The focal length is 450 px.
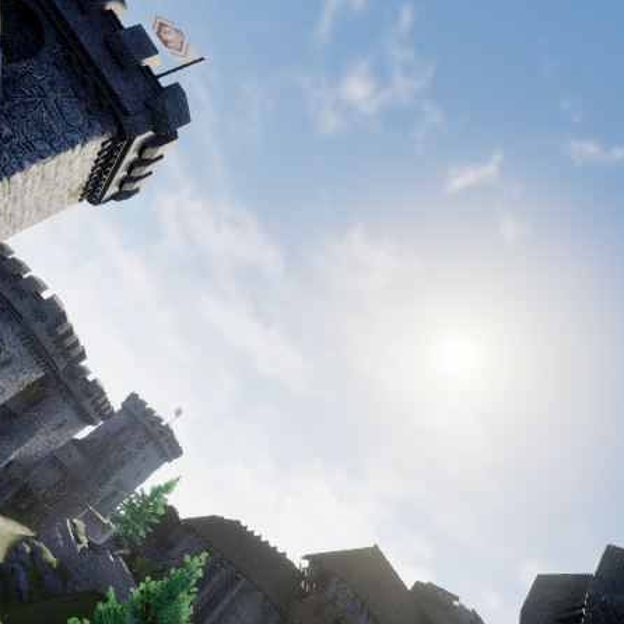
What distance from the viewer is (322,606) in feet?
121

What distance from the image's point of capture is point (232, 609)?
108 ft

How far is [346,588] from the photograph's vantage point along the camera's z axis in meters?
39.6

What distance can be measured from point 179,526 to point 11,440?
70.5 feet

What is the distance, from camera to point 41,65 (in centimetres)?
1761

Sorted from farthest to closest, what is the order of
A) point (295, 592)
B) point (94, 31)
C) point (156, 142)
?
point (295, 592) → point (156, 142) → point (94, 31)

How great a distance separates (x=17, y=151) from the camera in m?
16.9

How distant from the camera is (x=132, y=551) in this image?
164 feet

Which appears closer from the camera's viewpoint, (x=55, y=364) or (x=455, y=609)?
(x=55, y=364)

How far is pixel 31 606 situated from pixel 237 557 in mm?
15657

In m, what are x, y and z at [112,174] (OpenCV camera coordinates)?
(-10.63, -7.31, 23.48)

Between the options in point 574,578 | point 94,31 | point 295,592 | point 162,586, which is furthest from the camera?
point 295,592

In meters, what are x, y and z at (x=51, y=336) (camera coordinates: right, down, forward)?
(-23.82, 2.22, 40.11)

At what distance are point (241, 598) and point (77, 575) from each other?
1674 cm

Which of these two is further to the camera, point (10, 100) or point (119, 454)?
point (119, 454)

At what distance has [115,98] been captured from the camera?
736 inches

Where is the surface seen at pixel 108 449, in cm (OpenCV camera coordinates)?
(-3593, 2417, 7770)

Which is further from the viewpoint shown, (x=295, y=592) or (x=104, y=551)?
(x=104, y=551)

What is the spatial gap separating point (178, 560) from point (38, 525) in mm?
32389

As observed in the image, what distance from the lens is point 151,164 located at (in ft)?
79.0

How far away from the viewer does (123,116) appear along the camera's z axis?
742 inches

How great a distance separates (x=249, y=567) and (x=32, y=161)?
3255 cm

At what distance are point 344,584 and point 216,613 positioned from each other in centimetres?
1312
